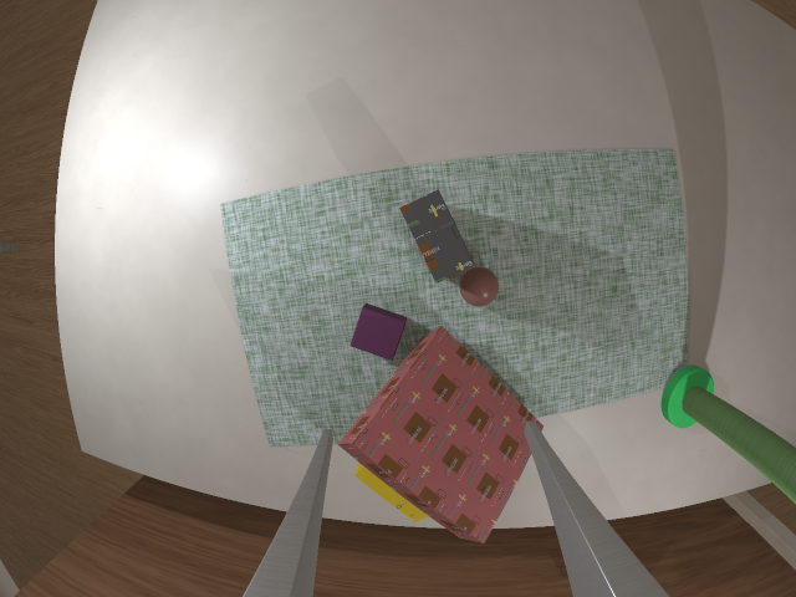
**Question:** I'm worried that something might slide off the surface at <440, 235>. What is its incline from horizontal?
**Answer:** approx. 0 deg

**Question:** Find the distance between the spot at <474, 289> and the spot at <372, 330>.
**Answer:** approx. 116 millimeters

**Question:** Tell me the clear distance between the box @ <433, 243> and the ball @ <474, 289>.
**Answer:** approx. 11 millimeters

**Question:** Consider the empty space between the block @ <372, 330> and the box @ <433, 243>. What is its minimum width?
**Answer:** approx. 55 millimeters

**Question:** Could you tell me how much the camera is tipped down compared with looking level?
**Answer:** approx. 81 deg

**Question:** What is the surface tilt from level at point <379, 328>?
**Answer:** approx. 0 deg

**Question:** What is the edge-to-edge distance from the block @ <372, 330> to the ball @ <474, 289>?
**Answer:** approx. 65 millimeters

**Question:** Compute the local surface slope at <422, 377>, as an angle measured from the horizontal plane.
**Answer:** approx. 42 deg

